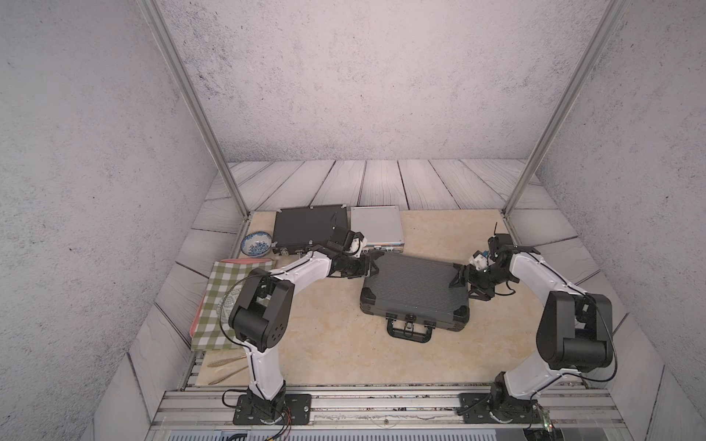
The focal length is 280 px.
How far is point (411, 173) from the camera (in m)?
1.128
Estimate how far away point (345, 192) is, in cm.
120.0
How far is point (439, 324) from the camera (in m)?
0.849
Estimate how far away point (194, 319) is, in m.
0.900
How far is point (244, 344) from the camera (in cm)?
53.9
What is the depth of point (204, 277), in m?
0.967
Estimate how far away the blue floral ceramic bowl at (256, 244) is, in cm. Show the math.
Real span ≈ 11.4 cm
Edges: (240, 244), (271, 244)
Span in pixels = 271 − 240 = 31 px
Depth = focal length × real span / span in pixels = 280 × 11.4 / 31 = 103.0 cm
